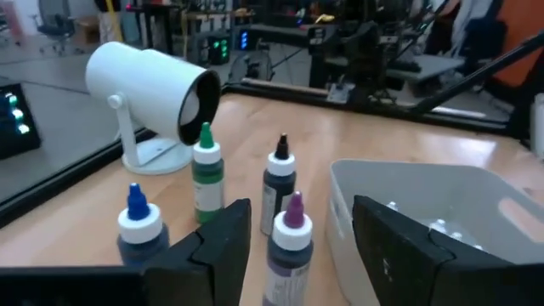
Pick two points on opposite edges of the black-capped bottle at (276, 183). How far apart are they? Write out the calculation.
Physical span ~ 3.3 cm
Opposite edges: (263, 183), (295, 185)
Apparent span = sqrt((295 - 263)**2 + (185 - 183)**2) = 32 px
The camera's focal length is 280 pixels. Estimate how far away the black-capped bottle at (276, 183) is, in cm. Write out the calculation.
Depth = focal length * physical span / apparent span = 280 * 3.3 / 32 = 28.9 cm
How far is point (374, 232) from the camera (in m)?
0.086
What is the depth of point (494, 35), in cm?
271.7
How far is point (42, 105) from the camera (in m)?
2.488
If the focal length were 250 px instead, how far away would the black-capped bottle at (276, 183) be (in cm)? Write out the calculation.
Depth = focal length * physical span / apparent span = 250 * 3.3 / 32 = 25.8 cm
